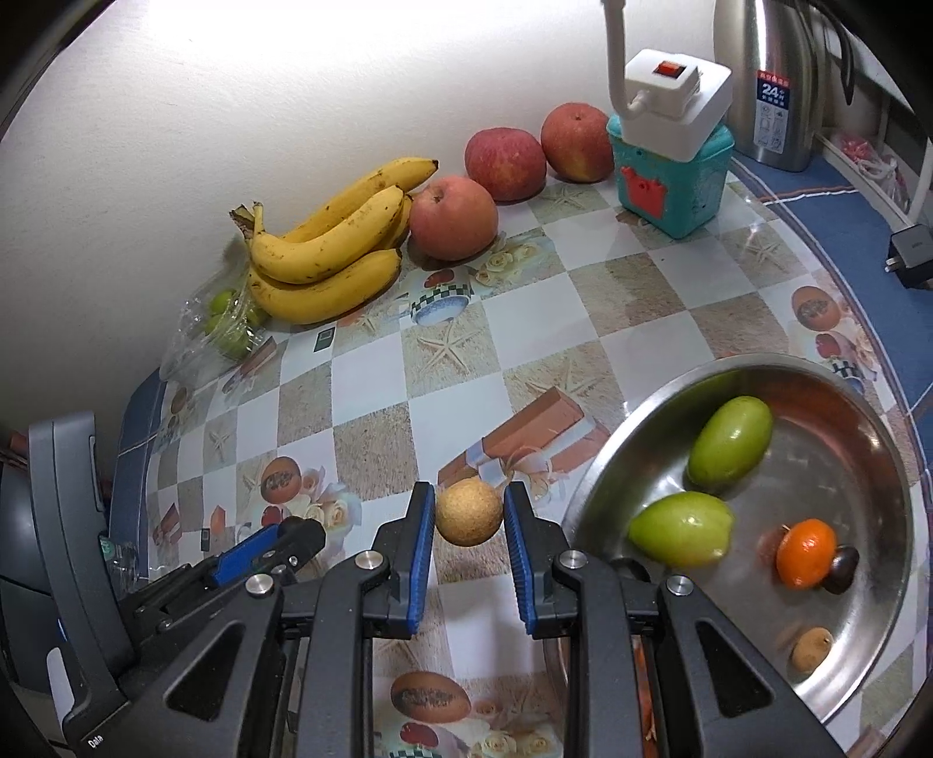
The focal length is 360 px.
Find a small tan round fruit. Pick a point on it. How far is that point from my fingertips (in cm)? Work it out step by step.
Where the fingertips would meet: pixel (467, 499), depth ≈ 12.9 cm
Small tan round fruit: pixel (467, 514), depth ≈ 12.1 cm
Ahead = object depth − fingertip depth = 12.1 − 12.9 = -0.8 cm
Right of the fingertips ≈ 0.0 cm
Down from the fingertips ≈ 0.3 cm
Distance = √(ahead² + right² + down²) = √((-0.8)² + 0.0² + 0.3²) = 0.9 cm
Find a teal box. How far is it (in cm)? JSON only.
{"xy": [678, 196], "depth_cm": 18.6}
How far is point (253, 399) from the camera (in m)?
0.316
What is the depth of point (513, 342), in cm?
23.6
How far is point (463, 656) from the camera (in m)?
0.170
